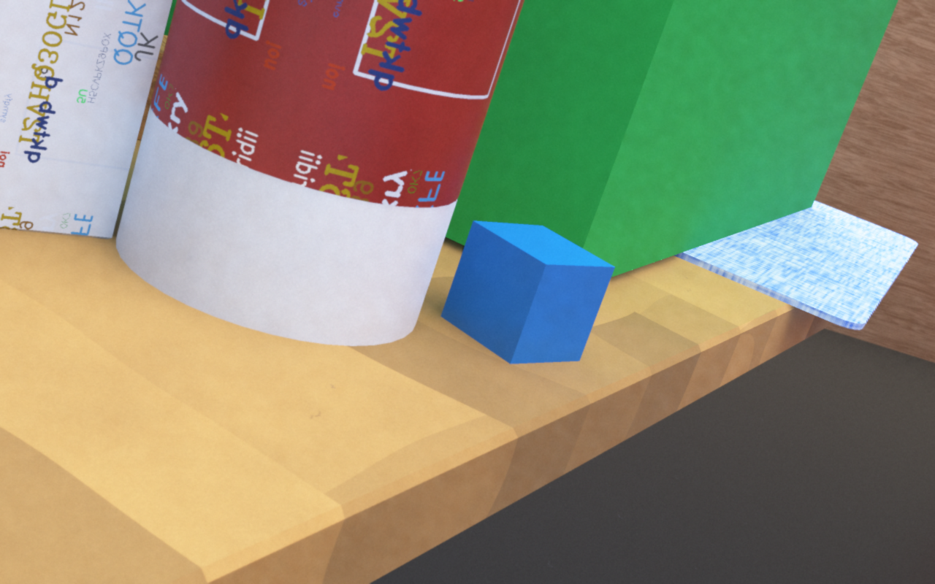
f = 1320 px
1. The point at <657, 577>: more than 0.9 m from the lens or not?
A) Yes
B) No
A
2. Which is closer to the camera if you compare the point at <272, 500> and the point at <579, 304>?
A) the point at <579, 304>
B) the point at <272, 500>
B
3. Distance of the block seen at <526, 293> from the lens?
A) 0.372 m
B) 0.712 m
C) 0.194 m
A
4. Tell me the distance from the camera to the point at <313, 343>.
A) 0.342 m
B) 0.584 m
A
5. Quick one: how much further out is the point at <782, 442> than the point at <95, 218>?
A) 2.732 m
B) 5.489 m
C) 1.360 m
D) 0.677 m
A
6. I'd like the distance from the camera to the point at <838, 179>.
A) 14.739 m
B) 7.804 m
C) 27.835 m
D) 4.132 m
D
